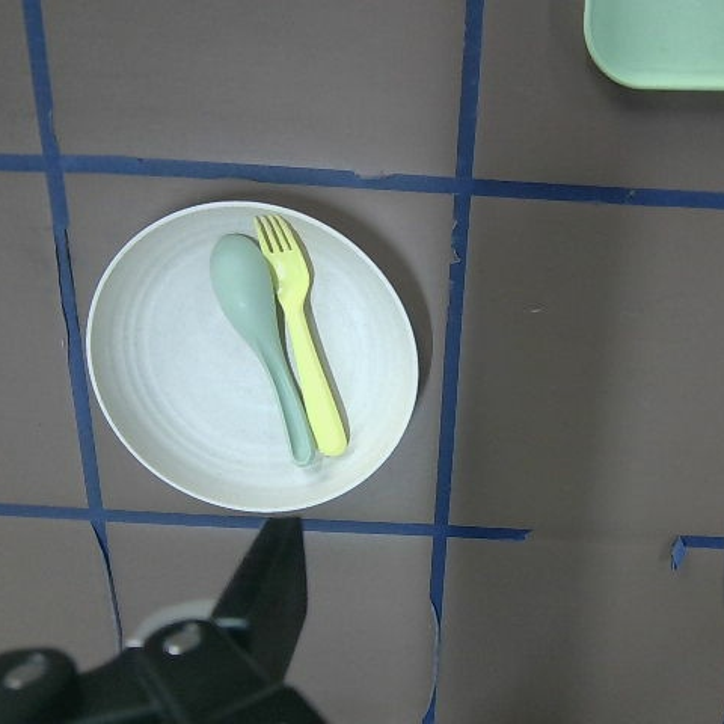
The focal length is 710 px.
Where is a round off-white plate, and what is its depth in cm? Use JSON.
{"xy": [184, 392], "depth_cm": 45.1}
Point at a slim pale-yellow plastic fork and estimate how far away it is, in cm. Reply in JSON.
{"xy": [278, 240], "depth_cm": 41.4}
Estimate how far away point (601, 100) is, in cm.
40.1
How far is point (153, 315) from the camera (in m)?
0.43
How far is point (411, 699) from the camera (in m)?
0.55
